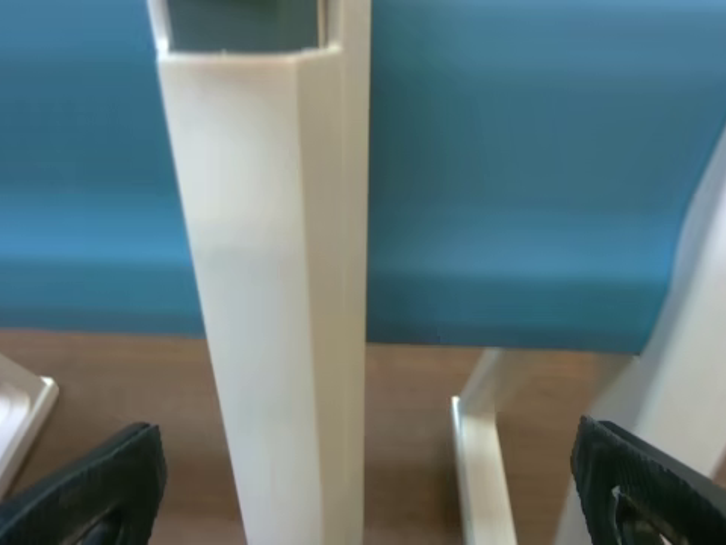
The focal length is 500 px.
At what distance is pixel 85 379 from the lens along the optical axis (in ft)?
1.16

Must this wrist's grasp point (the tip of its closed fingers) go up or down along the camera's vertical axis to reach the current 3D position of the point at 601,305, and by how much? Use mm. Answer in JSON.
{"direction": "up", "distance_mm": 24}

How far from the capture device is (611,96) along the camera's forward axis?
0.09 m

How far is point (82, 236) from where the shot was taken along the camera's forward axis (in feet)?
0.34

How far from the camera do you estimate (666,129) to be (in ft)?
0.29

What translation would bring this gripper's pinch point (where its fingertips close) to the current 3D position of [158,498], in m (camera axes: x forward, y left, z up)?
(0.000, 0.043, -0.014)

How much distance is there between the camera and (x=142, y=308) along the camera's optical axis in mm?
109

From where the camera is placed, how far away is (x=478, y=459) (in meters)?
0.29

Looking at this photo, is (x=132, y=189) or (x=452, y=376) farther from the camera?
(x=452, y=376)

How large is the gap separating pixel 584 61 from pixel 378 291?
0.06 meters

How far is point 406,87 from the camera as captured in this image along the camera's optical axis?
0.291 ft

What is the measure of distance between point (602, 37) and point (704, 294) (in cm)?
5.3

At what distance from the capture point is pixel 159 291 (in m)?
0.11

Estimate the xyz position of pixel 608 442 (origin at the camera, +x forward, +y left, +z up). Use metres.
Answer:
(0.087, -0.044, -0.030)

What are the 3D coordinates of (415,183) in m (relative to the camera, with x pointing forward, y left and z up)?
(0.098, -0.010, 0.017)

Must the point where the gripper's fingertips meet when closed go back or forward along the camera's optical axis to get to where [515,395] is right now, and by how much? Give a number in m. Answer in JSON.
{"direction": "forward", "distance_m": 0.247}

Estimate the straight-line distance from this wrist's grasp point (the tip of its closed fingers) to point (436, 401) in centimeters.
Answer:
25.5

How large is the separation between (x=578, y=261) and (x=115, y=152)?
3.71 inches

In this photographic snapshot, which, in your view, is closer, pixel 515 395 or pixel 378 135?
pixel 378 135

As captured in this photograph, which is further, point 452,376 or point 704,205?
point 452,376

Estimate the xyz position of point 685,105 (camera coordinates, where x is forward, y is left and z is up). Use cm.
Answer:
(8.7, -5.8, 3.0)

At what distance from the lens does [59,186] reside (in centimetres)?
10.1

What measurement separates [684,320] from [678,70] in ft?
0.16

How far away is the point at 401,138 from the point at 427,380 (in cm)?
28.4
